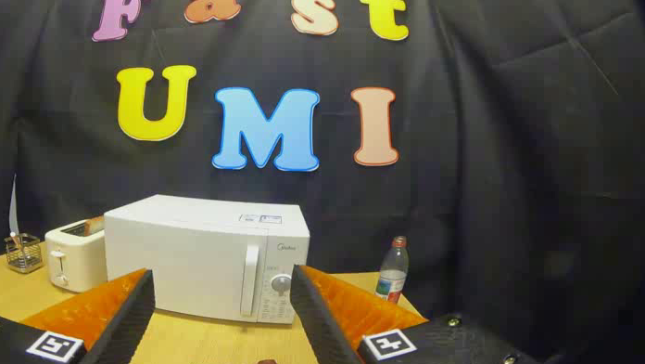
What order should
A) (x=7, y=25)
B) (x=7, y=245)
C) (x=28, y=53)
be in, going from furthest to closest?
(x=28, y=53), (x=7, y=25), (x=7, y=245)

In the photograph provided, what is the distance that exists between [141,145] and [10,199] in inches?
26.07

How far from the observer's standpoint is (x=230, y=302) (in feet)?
1.72

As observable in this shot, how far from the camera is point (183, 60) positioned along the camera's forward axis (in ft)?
3.02

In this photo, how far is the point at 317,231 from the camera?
1.00 m

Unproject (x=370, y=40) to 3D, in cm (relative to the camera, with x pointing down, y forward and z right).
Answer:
(-59.1, 103.2, 22.0)

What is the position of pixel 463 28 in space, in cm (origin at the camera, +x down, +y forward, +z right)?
(-59.5, 90.3, 57.3)

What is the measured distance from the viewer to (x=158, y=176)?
0.91 m

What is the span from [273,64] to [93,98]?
703 millimetres

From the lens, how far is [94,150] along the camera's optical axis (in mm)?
853

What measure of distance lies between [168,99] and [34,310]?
86.8 centimetres

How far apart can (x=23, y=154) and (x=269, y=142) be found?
3.295 feet

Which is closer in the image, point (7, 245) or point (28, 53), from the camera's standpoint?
point (7, 245)

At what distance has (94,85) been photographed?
2.794 feet

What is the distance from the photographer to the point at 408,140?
3.410ft

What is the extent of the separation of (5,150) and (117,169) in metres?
0.53

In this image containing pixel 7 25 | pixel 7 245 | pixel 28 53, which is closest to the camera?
pixel 7 245

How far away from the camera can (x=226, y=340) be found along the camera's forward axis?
478mm

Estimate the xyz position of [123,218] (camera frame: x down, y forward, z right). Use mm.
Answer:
(89, 472, -359)

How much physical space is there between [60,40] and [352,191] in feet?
4.51

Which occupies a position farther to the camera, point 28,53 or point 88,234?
point 28,53

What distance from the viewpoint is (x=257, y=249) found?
51.0 centimetres
